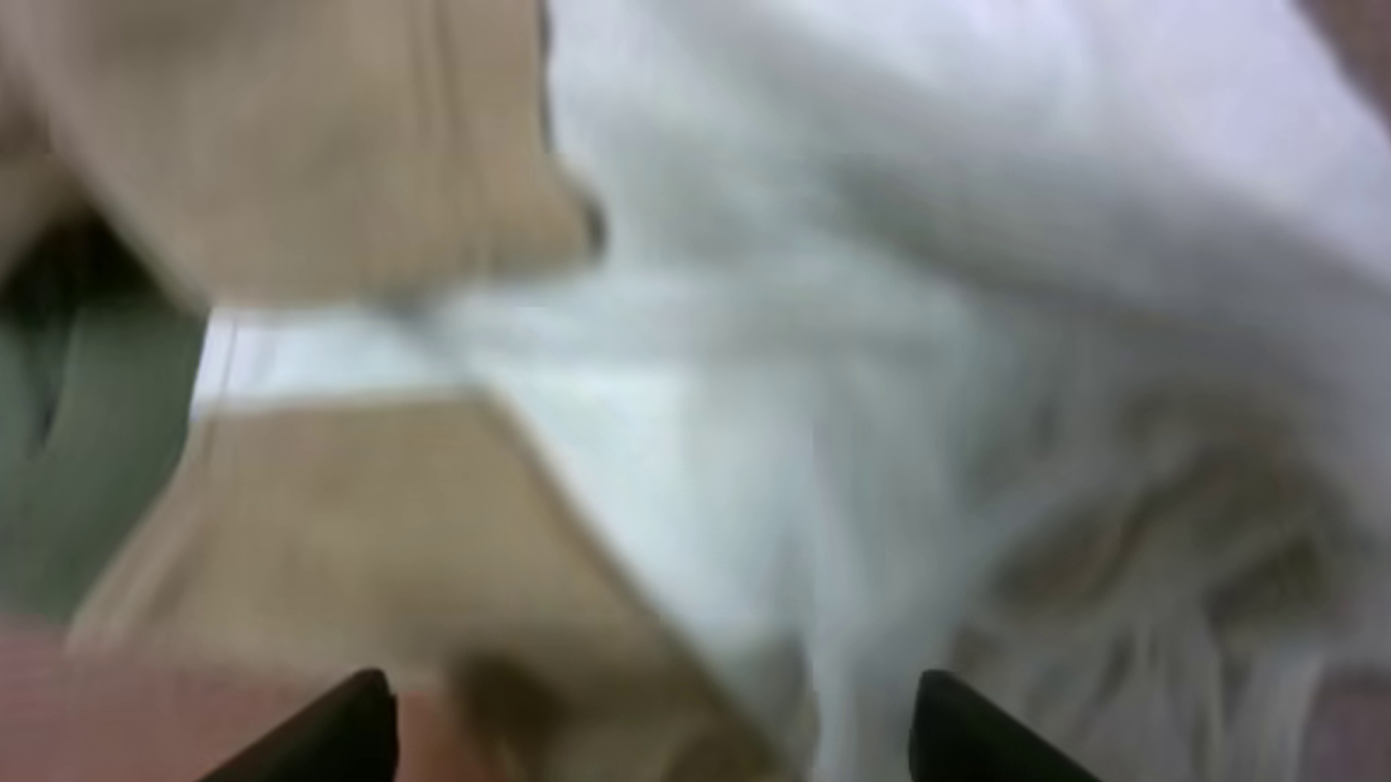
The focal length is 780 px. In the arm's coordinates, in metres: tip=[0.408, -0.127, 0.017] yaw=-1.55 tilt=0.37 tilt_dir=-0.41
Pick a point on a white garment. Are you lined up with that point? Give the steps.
White garment: pixel (972, 229)
Going straight down, the gripper lands at: (625, 625)
Gap right in the picture ≈ 0.057 m
Gap up in the picture ≈ 0.063 m
Picture right, in the arm's axes = (cos(yaw), sin(yaw)) = (cos(-1.55), sin(-1.55)) = (0.021, -1.000)
Picture up, in the arm's axes = (-sin(yaw), cos(yaw)) = (1.000, 0.021)
Move = gap right * picture right + gap up * picture up = 0.057 * (0.021, -1.000) + 0.063 * (1.000, 0.021) = (0.064, -0.056) m
Goal = tip + move = (0.408, -0.127) + (0.064, -0.056) = (0.472, -0.183) m
Length of the move = sqrt(0.064^2 + (-0.056)^2) = 0.085 m
Lined up (within 0.02 m)? 0.085 >= 0.02, so no
